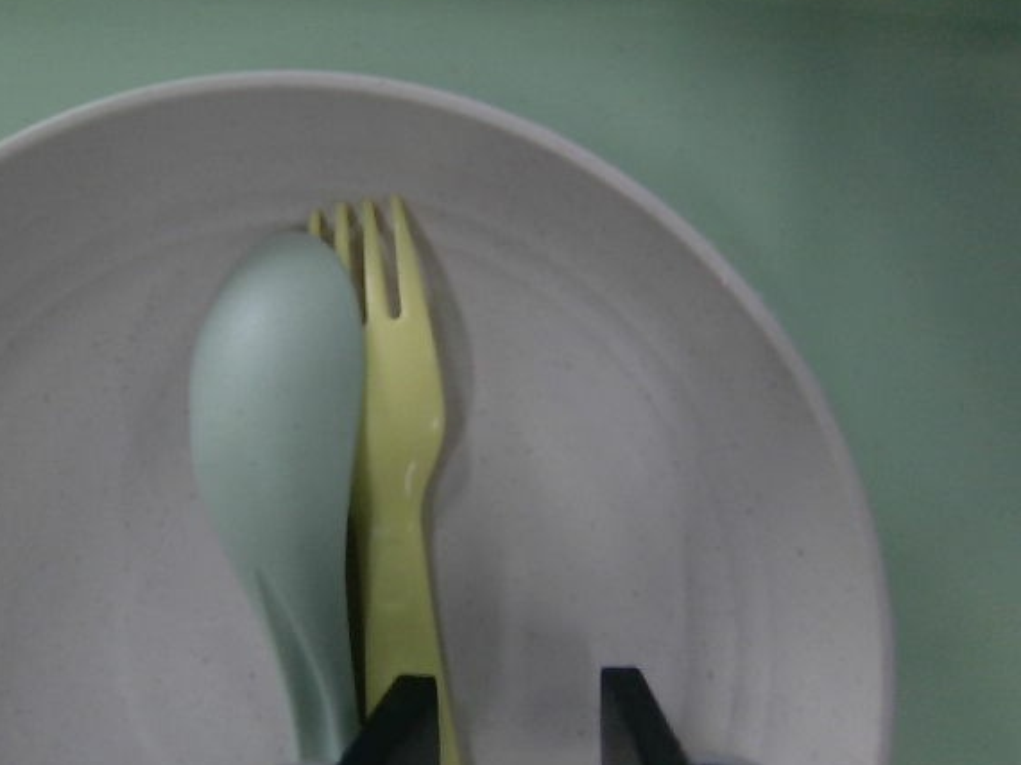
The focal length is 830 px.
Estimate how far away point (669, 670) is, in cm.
16.3
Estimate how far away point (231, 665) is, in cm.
16.6
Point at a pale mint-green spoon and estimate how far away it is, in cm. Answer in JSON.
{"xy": [278, 359], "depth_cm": 15.0}
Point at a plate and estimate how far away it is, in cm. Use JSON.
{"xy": [649, 502], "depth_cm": 16.3}
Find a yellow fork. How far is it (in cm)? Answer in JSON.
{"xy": [402, 425], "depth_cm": 15.8}
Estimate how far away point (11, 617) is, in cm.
16.4
